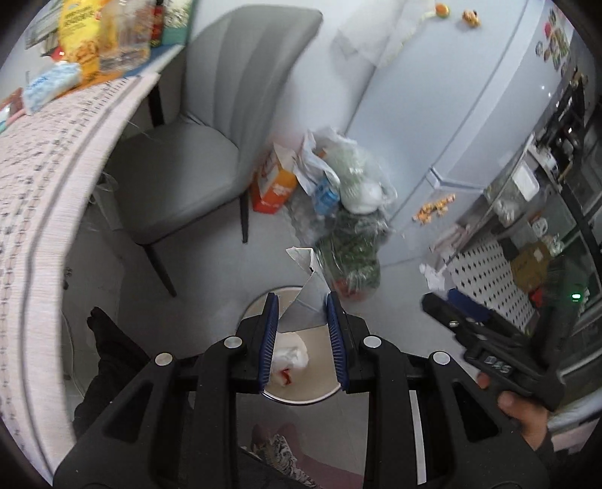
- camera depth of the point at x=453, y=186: 68.5cm
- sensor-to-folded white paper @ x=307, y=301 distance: 13.3cm
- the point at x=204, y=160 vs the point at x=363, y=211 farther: the point at x=363, y=211
